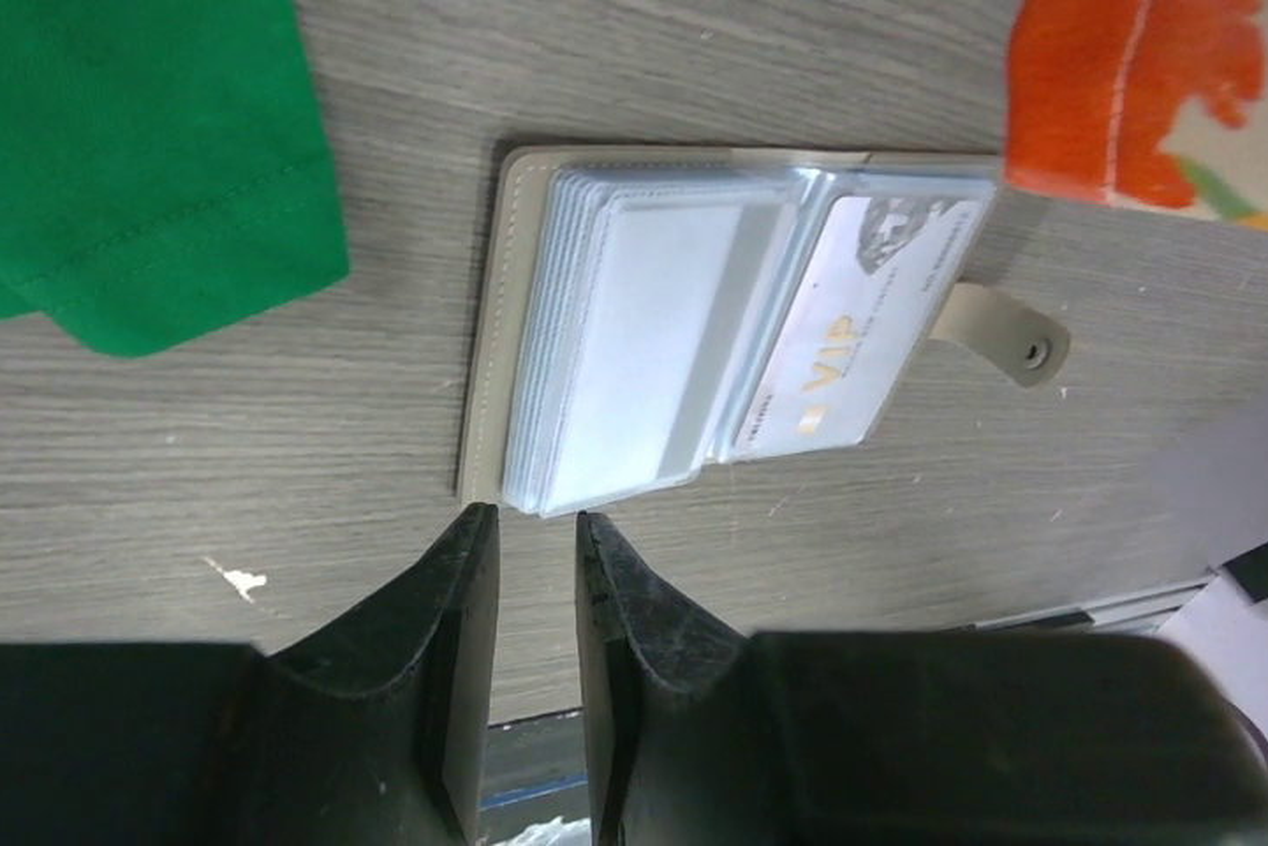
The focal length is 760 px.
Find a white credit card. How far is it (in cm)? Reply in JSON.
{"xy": [895, 238], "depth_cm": 20.8}
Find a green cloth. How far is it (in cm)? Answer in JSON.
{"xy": [66, 166], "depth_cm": 11.6}
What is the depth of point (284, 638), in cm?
22.7
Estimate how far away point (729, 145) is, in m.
0.180
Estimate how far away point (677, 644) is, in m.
0.078
